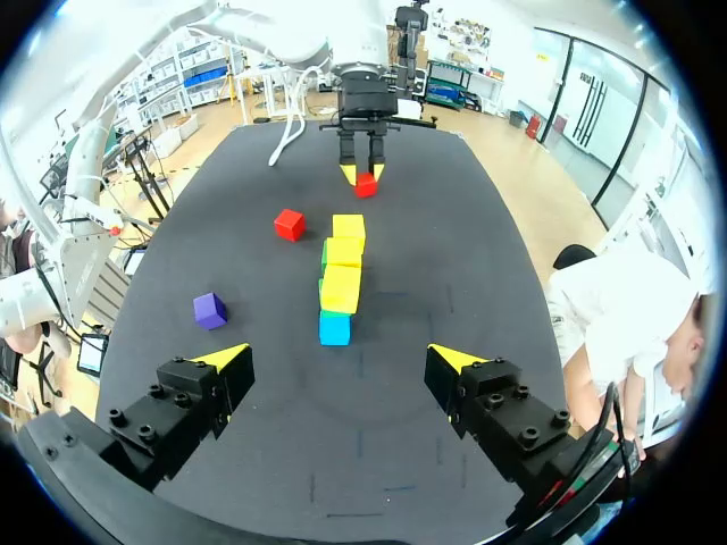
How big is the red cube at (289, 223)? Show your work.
True size ≈ 4.0 cm
Edges: (283, 237), (296, 212)
Size in the image = sqrt((296 - 283)^2 + (237 - 212)^2) = 28 px
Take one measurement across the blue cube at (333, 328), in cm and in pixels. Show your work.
True size ≈ 3.1 cm
Edges: (319, 328), (350, 328)
Size in the image = 350 - 319 = 31 px
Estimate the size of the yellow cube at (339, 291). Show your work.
True size ≈ 3.8 cm
Edges: (337, 311), (343, 266)
Size in the image = sqrt((343 - 337)^2 + (311 - 266)^2) = 45 px
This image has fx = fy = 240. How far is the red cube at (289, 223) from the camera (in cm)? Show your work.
Distance = focal length * true size / size in the image = 240 * 4.0 / 28 = 34.3 cm
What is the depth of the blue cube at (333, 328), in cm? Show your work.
Distance = focal length * true size / size in the image = 240 * 3.1 / 31 = 24.0 cm
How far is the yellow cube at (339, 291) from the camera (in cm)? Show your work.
Distance = focal length * true size / size in the image = 240 * 3.8 / 45 = 20.3 cm
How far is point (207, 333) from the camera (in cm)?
24.9
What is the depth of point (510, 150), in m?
2.331
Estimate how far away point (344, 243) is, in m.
0.219
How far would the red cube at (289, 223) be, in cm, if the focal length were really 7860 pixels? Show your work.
Distance = focal length * true size / size in the image = 7860 * 4.0 / 28 = 1122.9 cm
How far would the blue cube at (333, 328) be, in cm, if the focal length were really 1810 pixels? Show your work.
Distance = focal length * true size / size in the image = 1810 * 3.1 / 31 = 181.0 cm
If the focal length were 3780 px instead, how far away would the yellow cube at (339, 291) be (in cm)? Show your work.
Distance = focal length * true size / size in the image = 3780 * 3.8 / 45 = 319.2 cm
